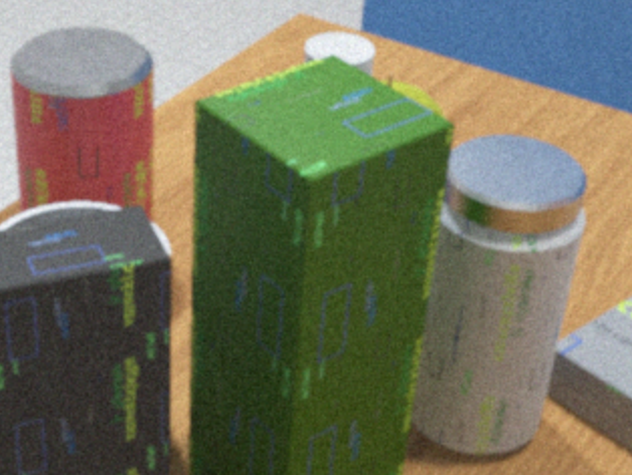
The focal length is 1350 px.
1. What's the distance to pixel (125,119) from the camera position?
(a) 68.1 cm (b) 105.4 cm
a
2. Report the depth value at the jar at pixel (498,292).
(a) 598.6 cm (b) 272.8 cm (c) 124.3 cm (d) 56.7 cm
d
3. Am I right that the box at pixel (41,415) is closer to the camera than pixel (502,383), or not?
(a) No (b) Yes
b
